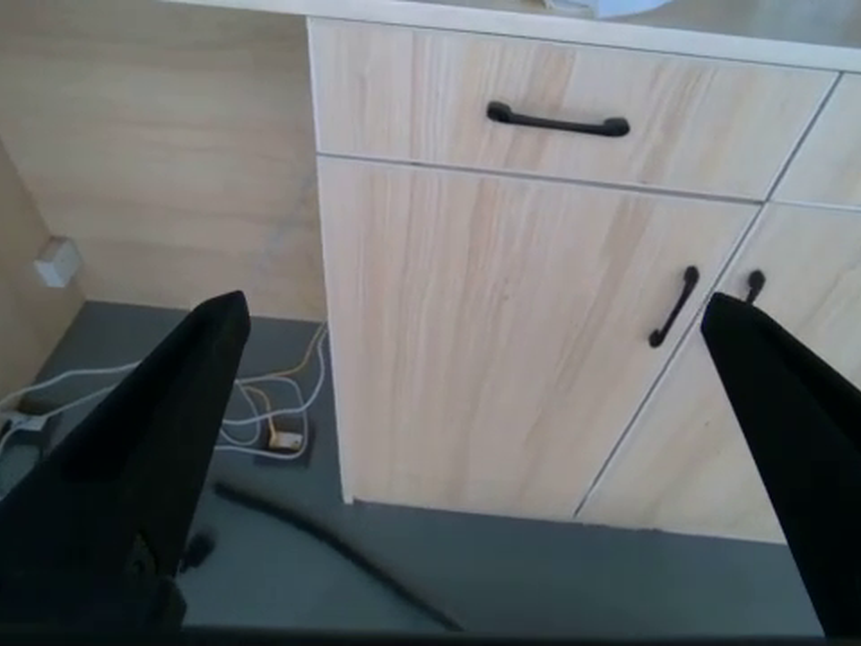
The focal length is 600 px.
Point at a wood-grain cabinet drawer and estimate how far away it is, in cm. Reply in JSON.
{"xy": [408, 81], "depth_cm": 52.1}
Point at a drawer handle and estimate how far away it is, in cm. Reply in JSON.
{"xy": [614, 128], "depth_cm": 53.2}
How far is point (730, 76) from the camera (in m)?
0.503
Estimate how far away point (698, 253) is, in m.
0.648
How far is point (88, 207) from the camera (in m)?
1.226
